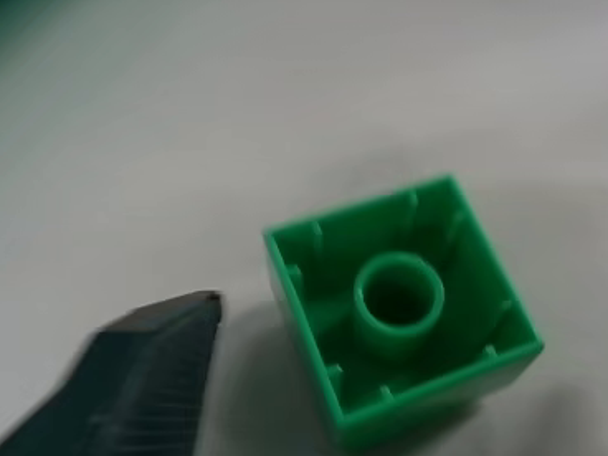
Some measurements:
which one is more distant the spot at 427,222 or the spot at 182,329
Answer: spot at 427,222
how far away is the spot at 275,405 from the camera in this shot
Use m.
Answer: 0.108
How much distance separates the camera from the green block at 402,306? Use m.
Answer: 0.110
